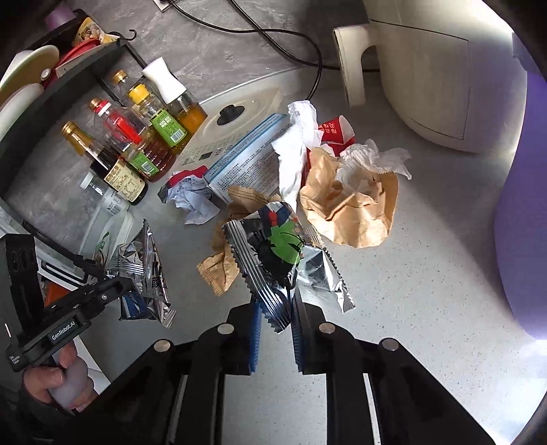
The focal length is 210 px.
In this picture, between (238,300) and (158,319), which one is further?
(238,300)

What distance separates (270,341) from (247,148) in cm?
16.9

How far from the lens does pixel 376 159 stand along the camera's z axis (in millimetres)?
176

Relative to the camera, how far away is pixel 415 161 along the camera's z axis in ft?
0.566

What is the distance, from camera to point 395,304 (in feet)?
0.421

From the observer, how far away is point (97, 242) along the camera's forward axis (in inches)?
14.15

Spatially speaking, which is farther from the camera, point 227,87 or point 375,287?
point 227,87

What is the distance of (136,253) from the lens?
14.6cm

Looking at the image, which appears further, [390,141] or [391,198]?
[390,141]

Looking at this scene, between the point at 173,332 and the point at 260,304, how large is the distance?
0.154 metres

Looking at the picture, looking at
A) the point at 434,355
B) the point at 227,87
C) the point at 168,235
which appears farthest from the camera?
the point at 227,87

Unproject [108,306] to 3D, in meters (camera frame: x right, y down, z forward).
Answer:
(-0.292, 0.126, 0.270)

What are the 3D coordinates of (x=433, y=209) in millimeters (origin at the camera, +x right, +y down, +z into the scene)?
(141, -22, 145)

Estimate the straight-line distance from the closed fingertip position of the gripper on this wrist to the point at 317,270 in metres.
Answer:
0.030

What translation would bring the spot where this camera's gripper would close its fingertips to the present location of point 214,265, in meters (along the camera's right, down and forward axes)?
(-0.048, -0.012, 0.034)

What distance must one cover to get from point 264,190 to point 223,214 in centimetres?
6.3

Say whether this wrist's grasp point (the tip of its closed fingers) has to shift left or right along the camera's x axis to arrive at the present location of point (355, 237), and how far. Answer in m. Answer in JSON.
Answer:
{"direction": "right", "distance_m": 0.057}

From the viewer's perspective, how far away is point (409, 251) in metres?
0.141

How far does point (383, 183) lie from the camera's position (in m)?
0.161

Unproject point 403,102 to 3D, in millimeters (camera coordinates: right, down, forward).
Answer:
(144, -147, 165)

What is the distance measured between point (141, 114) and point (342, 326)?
47.3cm

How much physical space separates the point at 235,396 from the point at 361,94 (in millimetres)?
346

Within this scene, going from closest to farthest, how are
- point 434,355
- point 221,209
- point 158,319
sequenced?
point 434,355 < point 158,319 < point 221,209

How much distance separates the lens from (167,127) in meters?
0.345

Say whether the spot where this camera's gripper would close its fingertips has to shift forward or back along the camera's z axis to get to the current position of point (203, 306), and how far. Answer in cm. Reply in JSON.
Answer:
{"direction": "forward", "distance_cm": 6.4}

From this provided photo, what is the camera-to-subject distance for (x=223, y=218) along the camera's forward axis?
242mm

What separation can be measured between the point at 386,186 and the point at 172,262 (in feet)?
0.826
